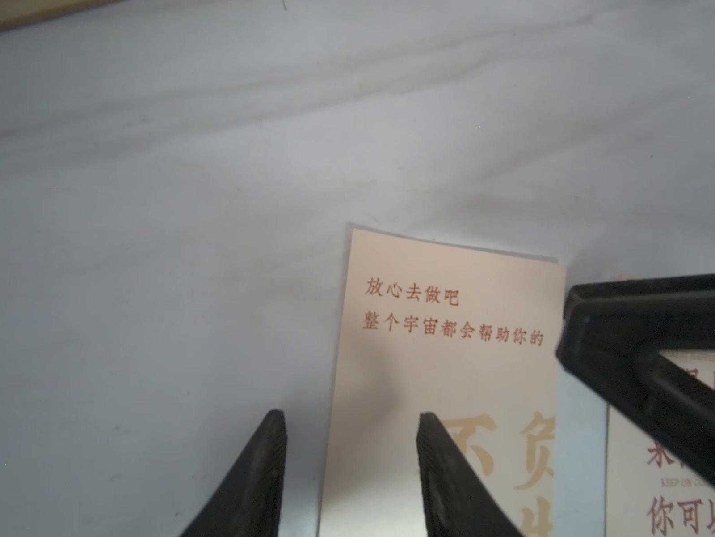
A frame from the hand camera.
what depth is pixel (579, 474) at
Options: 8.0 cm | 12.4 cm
12.4 cm
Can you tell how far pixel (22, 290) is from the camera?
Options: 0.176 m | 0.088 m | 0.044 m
0.088 m
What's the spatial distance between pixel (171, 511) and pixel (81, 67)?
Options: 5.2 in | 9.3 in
5.2 in
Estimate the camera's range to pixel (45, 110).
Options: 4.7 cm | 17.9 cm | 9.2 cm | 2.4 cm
9.2 cm
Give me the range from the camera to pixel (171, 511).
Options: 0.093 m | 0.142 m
0.093 m
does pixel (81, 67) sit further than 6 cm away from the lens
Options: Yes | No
Yes
